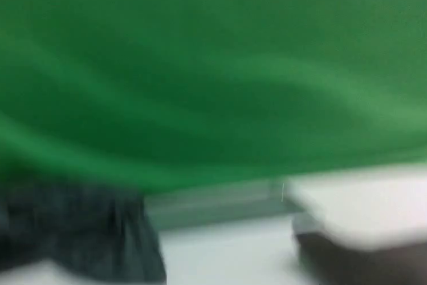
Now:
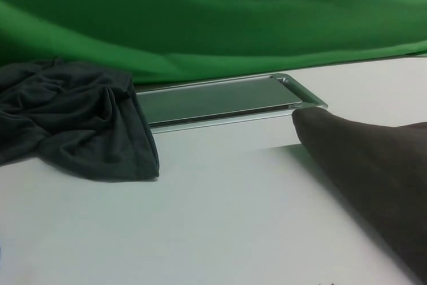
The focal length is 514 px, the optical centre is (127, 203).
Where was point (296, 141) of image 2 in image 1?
[294, 252]
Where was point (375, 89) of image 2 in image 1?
[370, 199]
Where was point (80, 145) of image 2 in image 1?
[91, 255]
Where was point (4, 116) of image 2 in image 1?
[21, 232]
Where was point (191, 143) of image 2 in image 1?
[196, 253]
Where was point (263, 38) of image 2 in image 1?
[261, 154]
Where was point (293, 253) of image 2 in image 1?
out of view
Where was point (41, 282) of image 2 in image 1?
out of view
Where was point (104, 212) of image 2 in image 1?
out of view
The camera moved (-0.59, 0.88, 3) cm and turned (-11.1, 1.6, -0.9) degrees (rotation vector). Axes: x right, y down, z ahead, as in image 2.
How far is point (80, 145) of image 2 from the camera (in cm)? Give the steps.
Same point in image 1: (91, 255)
Lens distortion: small
With the camera's turn undone = (91, 255) rotated by (11.1, -1.6, 0.9) degrees = (76, 154)
Parallax in y = 154 − 145 = 9 px, too small to triangulate
Estimated depth ≈ 51.0 cm
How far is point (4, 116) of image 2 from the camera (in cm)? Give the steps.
Same point in image 1: (21, 232)
Lens distortion: small
With the camera's turn undone = (21, 232) rotated by (11.1, -1.6, 0.9) degrees = (5, 130)
Parallax in y = 130 − 116 = 14 px
Pixels from centre = 130 − 203 = -73 px
Depth = (focal length × move down − pixels from centre × move ahead) / parallax = (514 × 0.88 − (-73) × 3) / 14 = (452.32 − (-219)) / 14 = 671.32 / 14 = 48.0 cm
